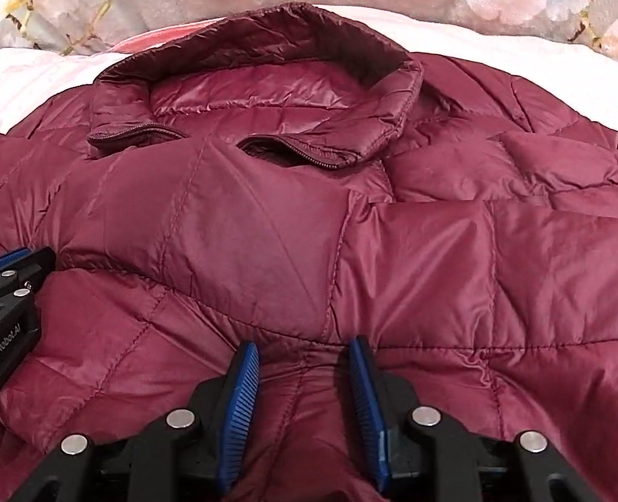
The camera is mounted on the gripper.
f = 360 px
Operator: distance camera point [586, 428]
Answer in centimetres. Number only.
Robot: 8
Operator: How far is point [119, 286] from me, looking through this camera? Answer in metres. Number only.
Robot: 0.13
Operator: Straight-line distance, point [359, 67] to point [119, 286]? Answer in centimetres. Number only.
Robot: 20
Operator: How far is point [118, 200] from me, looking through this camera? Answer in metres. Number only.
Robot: 0.14
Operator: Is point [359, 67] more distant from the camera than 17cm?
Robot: yes
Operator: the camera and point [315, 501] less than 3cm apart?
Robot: no
